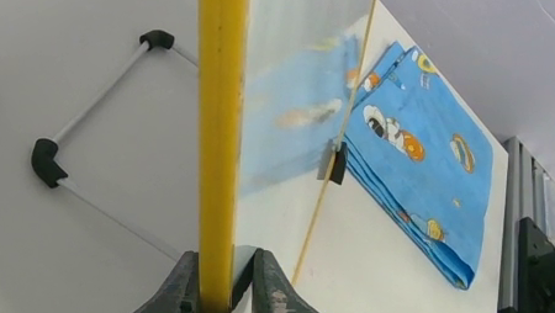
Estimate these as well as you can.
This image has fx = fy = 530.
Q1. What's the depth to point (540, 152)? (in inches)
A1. roughly 32.9 in

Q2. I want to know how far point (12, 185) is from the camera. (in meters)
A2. roughly 0.237 m

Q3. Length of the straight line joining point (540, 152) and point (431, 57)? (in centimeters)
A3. roughly 22.0 cm

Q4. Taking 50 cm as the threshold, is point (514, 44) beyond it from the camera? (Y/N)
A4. Y

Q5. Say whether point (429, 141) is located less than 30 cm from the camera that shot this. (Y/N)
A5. N

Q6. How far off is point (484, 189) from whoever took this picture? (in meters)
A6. roughly 0.595 m

